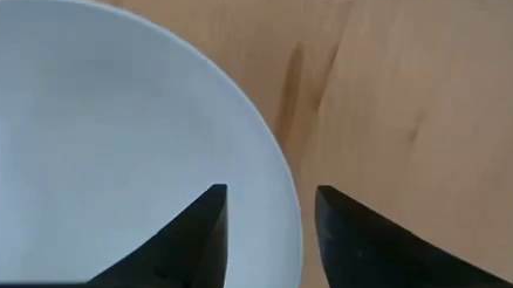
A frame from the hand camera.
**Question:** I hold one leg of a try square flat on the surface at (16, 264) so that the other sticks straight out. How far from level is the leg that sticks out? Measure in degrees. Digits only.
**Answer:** 49

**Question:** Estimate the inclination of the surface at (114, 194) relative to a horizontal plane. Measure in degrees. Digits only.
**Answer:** 5

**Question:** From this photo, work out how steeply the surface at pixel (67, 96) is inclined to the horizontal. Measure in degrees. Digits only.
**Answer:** 22

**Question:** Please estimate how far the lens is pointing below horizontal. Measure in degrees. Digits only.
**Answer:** 76

